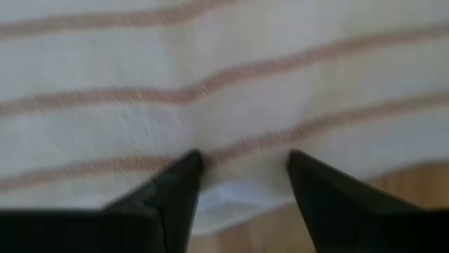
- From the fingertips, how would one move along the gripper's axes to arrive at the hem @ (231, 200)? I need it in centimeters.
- Left by 0.7cm, down by 1.6cm and back by 0.6cm
